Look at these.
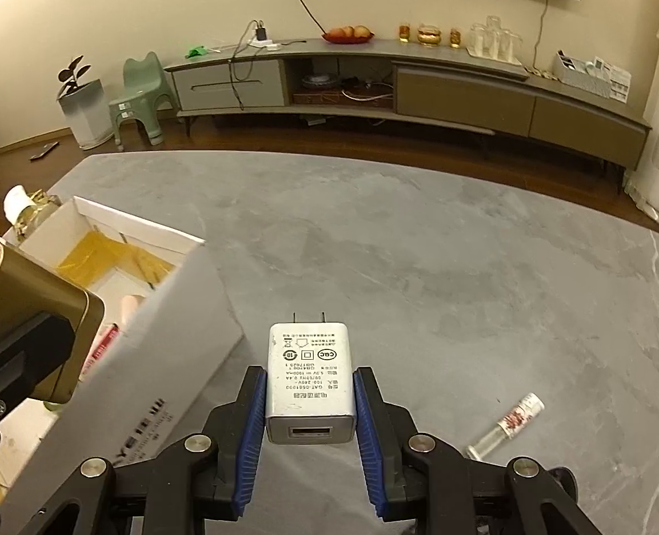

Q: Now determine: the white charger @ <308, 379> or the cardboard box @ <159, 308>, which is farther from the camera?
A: The cardboard box
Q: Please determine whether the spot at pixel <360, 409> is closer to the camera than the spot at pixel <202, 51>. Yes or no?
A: Yes
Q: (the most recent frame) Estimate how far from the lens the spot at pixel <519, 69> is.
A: Approx. 111.9 cm
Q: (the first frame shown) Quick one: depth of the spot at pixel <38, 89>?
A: Approx. 198.3 cm
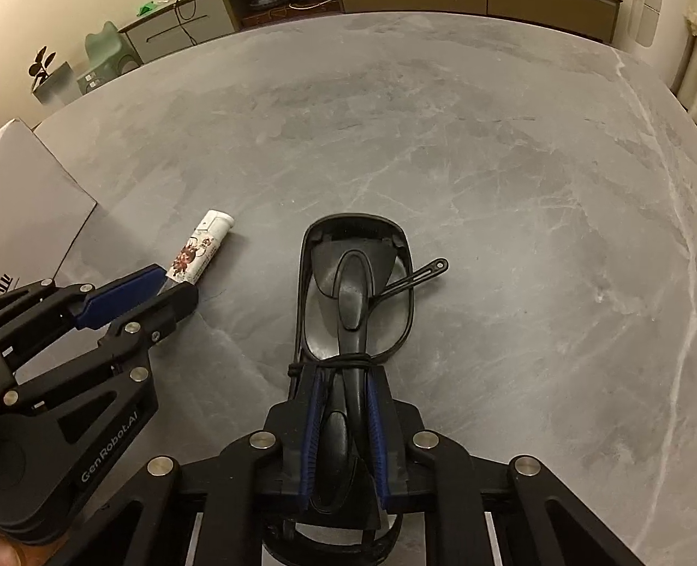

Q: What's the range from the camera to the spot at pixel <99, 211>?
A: Approx. 23.4 cm
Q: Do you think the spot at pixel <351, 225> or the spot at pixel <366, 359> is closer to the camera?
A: The spot at pixel <366, 359>
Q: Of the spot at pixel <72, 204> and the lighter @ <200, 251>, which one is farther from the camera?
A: The spot at pixel <72, 204>
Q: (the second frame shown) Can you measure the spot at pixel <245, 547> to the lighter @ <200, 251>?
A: Approx. 15.1 cm
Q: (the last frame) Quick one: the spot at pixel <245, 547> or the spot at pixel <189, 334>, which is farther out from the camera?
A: The spot at pixel <189, 334>
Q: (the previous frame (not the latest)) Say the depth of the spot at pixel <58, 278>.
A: Approx. 9.1 cm
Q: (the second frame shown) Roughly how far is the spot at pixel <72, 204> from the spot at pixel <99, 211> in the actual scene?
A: Approx. 2.9 cm
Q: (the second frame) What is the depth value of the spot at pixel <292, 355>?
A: Approx. 15.0 cm
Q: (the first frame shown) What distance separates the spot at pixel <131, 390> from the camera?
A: Approx. 19.4 cm
